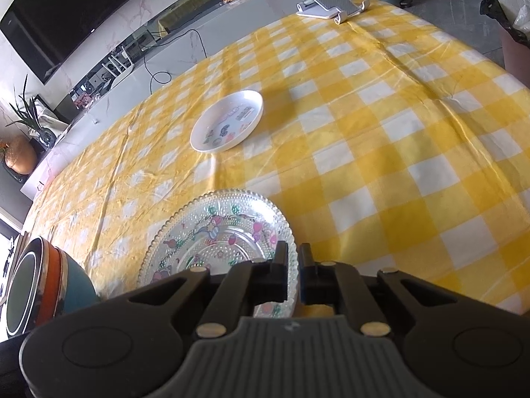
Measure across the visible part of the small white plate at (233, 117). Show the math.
Physical span ≈ 9.4 cm
Edges: (192, 146), (262, 99)
Span in the image = √((262 − 192)² + (146 − 99)²) = 84 px
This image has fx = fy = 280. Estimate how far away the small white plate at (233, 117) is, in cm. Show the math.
Distance = focal length × physical span / span in the image = 280 × 9.4 / 84 = 31.3 cm
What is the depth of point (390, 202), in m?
0.177
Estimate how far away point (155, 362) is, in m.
0.042
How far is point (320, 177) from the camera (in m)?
0.215
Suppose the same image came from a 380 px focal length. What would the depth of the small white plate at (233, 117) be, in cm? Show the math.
Distance = focal length × physical span / span in the image = 380 × 9.4 / 84 = 42.5 cm
